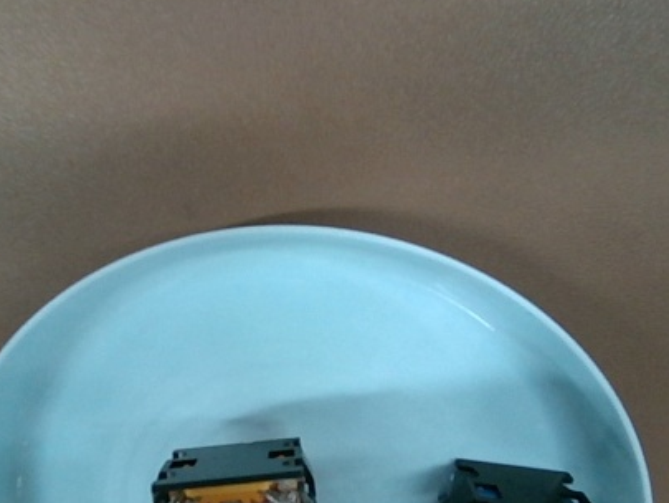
depth to pixel (278, 134): 0.15 m.
estimated depth of pixel (213, 118): 0.15 m.
depth to pixel (299, 32): 0.15 m.
pixel (213, 118) / pixel (299, 32) distance: 0.03 m.
